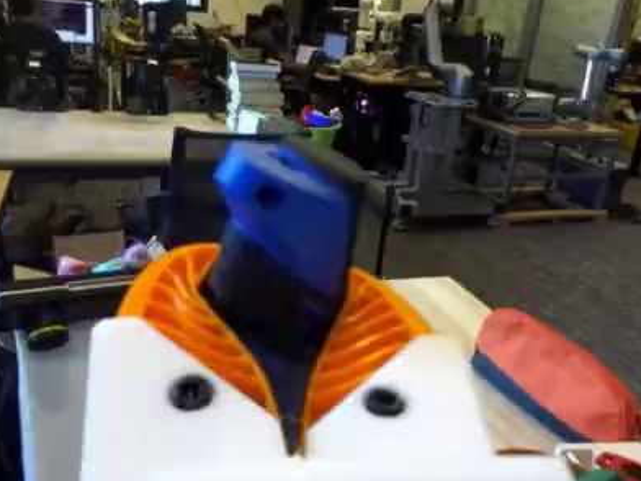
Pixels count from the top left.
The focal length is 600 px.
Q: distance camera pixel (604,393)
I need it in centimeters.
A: Around 68.8 cm.
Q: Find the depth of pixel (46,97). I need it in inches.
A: Around 111.5 in.
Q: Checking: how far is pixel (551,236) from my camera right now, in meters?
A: Around 4.368 m.
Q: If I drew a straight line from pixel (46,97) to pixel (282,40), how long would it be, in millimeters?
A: Around 3212 mm.
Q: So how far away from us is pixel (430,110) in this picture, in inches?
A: Around 161.7 in.
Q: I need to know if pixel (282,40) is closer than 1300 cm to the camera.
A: Yes.
